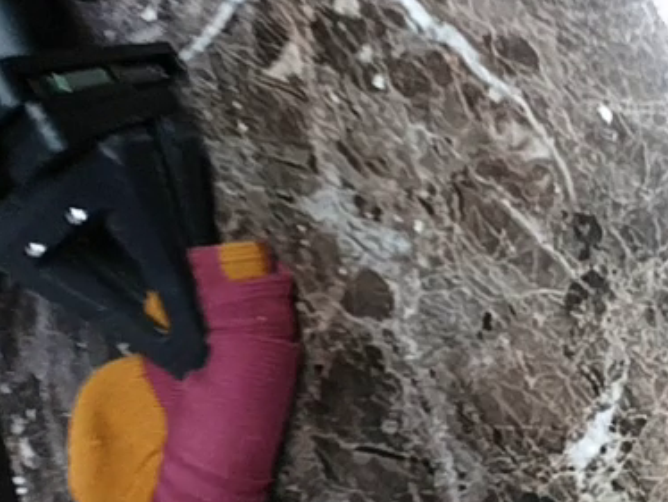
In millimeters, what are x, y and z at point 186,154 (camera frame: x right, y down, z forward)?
(-46, -29, 184)

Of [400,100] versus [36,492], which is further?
[36,492]

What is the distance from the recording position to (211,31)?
0.221 metres

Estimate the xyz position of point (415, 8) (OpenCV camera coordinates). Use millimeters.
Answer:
(26, -77, 183)

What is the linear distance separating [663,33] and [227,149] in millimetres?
149

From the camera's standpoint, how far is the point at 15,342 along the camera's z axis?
0.272 meters

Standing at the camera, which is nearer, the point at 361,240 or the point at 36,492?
the point at 361,240

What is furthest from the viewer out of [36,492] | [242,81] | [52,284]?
[36,492]

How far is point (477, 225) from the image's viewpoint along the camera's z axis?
0.565 feet

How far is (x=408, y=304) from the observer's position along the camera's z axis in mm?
181

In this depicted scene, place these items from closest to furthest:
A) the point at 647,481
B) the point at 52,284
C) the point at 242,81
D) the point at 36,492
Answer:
1. the point at 647,481
2. the point at 52,284
3. the point at 242,81
4. the point at 36,492

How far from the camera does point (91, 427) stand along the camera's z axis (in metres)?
0.203

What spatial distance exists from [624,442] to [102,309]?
0.157 metres

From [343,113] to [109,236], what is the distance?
0.088 metres

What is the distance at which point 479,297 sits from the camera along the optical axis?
0.171m

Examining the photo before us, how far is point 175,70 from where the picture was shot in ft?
0.692

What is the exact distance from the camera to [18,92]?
0.413 ft

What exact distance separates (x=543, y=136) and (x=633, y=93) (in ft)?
0.094

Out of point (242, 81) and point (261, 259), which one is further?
point (242, 81)

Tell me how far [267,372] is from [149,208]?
0.058 meters

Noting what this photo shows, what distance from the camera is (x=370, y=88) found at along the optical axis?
0.190 metres

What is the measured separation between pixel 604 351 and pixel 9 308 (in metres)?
0.262

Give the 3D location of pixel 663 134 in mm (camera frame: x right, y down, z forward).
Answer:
(90, -30, 148)
